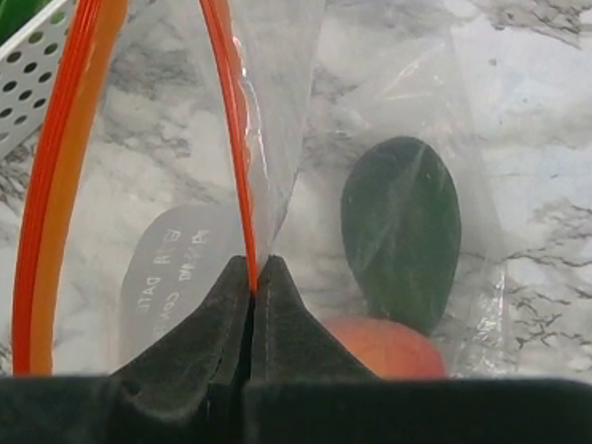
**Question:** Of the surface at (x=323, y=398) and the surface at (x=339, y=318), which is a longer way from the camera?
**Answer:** The surface at (x=339, y=318) is the farther one.

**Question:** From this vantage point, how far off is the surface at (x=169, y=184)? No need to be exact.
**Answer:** Estimated at 365 millimetres.

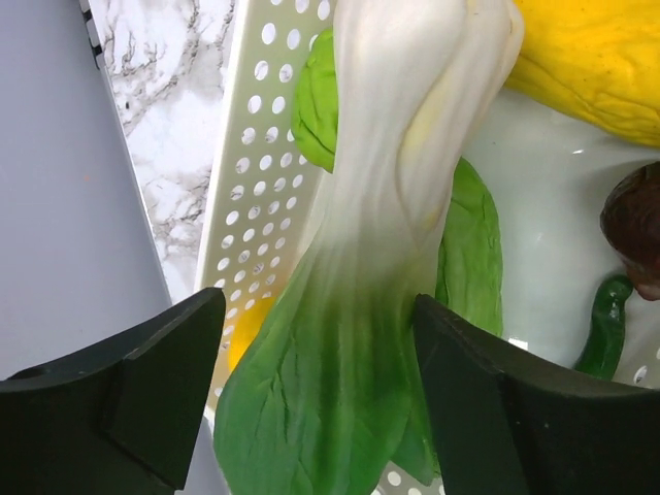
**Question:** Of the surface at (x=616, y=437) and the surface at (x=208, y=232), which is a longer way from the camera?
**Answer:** The surface at (x=208, y=232) is the farther one.

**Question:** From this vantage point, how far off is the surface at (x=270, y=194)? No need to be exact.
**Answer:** Estimated at 220 millimetres.

